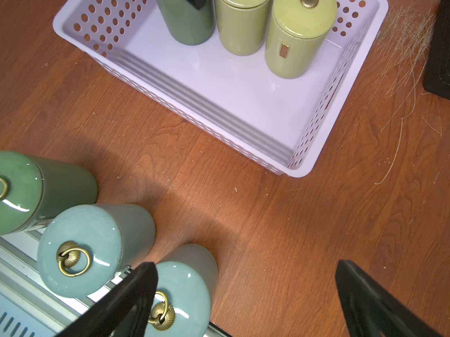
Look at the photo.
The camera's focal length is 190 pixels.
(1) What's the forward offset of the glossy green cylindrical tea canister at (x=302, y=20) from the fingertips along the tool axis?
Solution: 0.207m
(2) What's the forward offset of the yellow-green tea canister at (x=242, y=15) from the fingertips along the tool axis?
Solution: 0.233m
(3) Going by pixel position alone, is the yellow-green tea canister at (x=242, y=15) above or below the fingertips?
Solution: Above
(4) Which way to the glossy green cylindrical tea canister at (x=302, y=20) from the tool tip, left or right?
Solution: Right
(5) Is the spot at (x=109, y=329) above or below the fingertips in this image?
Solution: Below
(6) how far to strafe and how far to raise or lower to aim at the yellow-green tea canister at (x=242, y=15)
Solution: 0.010m left and 0.140m up
